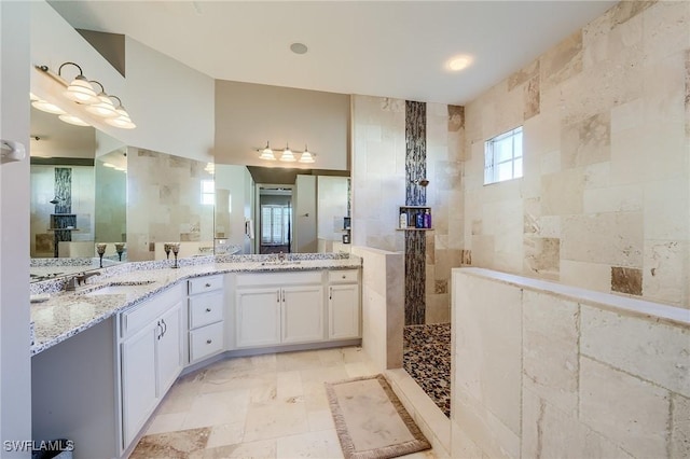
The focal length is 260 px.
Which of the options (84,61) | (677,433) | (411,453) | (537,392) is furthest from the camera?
(84,61)

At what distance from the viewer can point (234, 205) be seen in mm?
3023

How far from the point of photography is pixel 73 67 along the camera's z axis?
188 cm

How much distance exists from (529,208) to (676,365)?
7.91ft

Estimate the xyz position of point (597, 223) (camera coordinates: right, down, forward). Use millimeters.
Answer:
(2020, -47, 2076)

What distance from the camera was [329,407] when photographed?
1909 mm

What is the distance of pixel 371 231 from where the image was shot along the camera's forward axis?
11.0 ft

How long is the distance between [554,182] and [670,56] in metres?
1.02

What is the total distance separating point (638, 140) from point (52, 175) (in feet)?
13.0

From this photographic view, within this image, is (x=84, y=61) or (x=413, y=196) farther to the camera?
(x=413, y=196)

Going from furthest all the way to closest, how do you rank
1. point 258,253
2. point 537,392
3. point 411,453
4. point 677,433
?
point 258,253
point 411,453
point 537,392
point 677,433

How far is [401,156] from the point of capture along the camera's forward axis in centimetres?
344

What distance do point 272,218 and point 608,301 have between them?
289cm

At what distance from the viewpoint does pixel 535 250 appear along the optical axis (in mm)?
2617

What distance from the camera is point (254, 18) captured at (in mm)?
2064

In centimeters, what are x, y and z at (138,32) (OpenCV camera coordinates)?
(-178, -170, 224)

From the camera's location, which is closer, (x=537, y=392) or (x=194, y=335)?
(x=537, y=392)

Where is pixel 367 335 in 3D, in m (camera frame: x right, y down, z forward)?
(0.23, 1.11, 2.71)

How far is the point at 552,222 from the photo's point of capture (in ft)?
8.01

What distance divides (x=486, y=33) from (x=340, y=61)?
1325mm

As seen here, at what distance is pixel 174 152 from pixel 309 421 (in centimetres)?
272

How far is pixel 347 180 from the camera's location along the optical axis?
3.31m

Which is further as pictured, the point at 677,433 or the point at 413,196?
the point at 413,196
